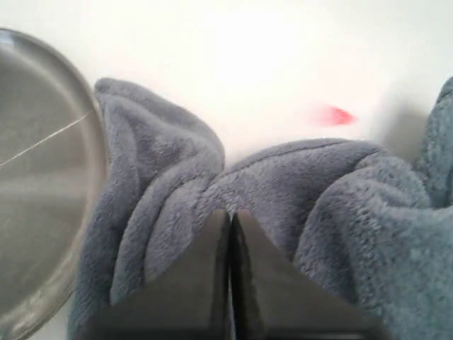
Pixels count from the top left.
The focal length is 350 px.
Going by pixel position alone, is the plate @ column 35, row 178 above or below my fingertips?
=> In the camera image, the plate @ column 35, row 178 is above the fingertips.
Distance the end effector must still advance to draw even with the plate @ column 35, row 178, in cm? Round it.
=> Estimated 16 cm.
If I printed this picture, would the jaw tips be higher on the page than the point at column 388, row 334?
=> Yes.
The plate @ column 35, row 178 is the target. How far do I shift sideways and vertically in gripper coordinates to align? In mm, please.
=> It's 151 mm to the left and 42 mm down in the gripper's frame.
